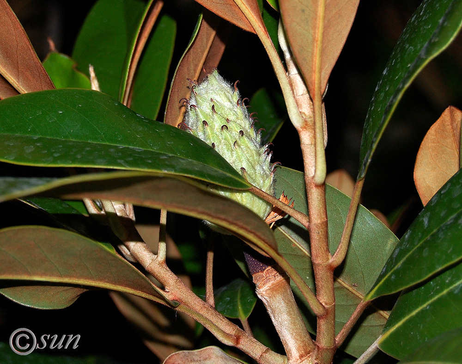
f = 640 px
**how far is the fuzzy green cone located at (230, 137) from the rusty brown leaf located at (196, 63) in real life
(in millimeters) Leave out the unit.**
74

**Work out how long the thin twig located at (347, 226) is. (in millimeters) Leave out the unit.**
44

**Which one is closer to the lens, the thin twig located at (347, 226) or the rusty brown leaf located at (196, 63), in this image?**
thin twig

